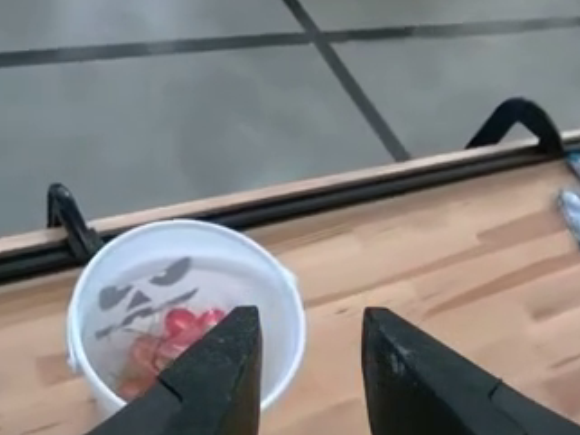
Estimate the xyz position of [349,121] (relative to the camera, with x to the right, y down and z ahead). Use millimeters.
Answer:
(213, -345, 2142)

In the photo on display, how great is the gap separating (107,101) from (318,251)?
1.46m

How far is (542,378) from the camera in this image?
22.06 inches

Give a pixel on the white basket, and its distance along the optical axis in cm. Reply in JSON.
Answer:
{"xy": [188, 313], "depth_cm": 44.2}

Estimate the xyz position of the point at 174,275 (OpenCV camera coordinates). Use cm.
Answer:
(-8.8, 4.4, 43.8)

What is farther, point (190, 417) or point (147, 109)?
point (147, 109)

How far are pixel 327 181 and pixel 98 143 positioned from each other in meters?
1.27

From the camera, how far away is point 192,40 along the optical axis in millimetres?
2175

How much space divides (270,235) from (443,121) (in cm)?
188.9

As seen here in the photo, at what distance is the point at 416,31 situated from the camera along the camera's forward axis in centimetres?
268.1

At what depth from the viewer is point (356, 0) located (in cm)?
270.8

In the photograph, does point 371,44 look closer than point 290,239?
No

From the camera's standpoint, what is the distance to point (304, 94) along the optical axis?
7.109ft

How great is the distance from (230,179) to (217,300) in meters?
1.36

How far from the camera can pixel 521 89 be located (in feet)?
8.66

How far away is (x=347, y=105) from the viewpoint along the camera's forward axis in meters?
2.19

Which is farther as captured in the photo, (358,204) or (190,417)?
(358,204)

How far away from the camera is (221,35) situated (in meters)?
2.24
